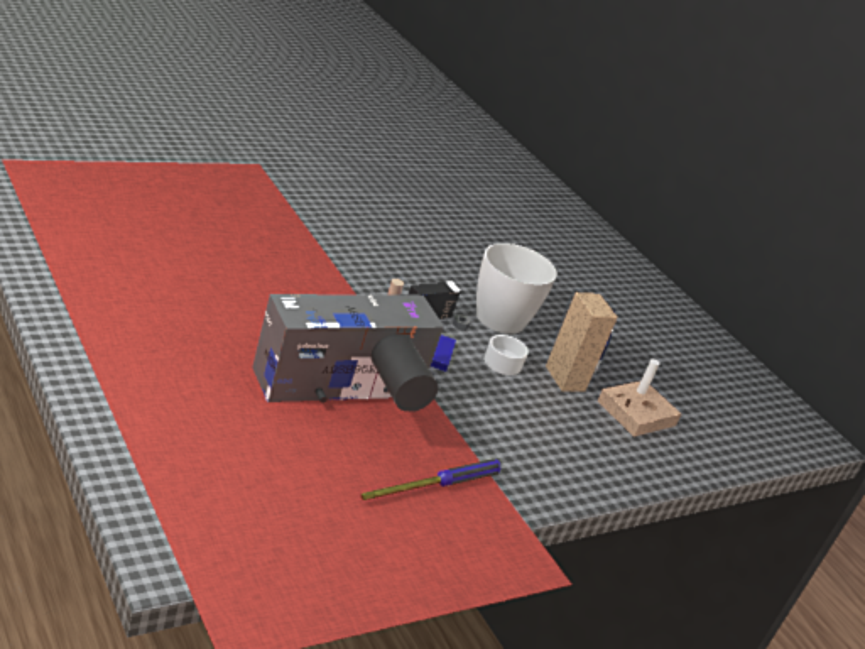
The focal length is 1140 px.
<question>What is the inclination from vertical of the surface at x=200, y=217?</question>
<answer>90 deg</answer>
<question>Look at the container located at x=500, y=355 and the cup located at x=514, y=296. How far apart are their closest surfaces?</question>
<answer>31 millimetres</answer>
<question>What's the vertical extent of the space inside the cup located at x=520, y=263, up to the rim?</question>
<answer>70 millimetres</answer>
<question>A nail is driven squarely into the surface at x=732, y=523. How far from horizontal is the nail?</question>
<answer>0 deg</answer>
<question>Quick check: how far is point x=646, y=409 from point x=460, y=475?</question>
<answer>254 millimetres</answer>
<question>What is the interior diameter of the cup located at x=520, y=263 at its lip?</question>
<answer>77 millimetres</answer>
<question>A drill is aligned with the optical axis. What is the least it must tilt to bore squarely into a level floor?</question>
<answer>59 deg</answer>
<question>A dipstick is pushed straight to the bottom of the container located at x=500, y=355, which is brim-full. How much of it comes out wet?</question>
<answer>16 millimetres</answer>
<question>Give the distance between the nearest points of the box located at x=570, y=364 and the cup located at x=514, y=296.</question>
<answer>47 millimetres</answer>
